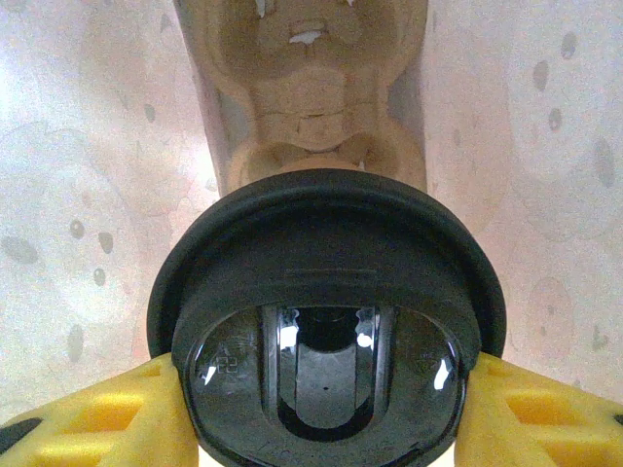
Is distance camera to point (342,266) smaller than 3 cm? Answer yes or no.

No

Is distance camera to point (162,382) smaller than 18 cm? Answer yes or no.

Yes

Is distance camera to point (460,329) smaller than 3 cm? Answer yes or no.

No

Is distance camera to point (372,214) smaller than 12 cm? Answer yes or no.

Yes

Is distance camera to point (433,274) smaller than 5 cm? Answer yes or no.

No

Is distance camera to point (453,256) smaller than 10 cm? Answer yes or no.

Yes

